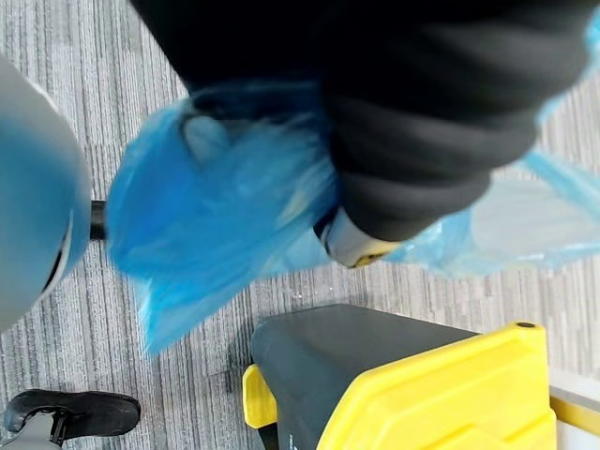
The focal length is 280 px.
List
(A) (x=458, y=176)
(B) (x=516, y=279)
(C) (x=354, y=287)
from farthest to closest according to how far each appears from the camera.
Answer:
(B) (x=516, y=279), (C) (x=354, y=287), (A) (x=458, y=176)

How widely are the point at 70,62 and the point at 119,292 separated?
417 millimetres

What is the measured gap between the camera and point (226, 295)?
0.13 meters

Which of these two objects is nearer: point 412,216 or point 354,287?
point 412,216

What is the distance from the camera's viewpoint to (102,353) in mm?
510

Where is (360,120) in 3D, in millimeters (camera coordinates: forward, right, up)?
(61, 11, 24)

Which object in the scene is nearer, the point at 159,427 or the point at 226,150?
the point at 226,150

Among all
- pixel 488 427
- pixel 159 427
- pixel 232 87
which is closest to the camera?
pixel 232 87

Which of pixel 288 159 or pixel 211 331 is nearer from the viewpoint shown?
pixel 288 159

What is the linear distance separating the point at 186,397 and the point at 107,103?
1.880ft

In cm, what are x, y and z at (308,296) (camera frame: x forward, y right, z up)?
(66.5, 0.2, -14.7)

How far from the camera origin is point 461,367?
28.4 centimetres

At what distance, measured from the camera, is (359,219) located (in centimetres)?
8.1

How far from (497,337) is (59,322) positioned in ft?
2.17

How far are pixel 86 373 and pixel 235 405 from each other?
0.28m

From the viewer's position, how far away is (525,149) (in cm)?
6.0

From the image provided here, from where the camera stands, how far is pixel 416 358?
27.7cm

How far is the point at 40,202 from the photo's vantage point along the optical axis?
14.7 cm

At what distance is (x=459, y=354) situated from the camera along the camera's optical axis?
0.29 m

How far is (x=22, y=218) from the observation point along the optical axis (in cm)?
13.8

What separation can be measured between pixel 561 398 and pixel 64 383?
2.471 feet

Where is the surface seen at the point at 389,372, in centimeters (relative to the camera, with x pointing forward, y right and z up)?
(25.6, 7.3, -12.5)

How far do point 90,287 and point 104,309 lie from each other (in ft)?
0.15
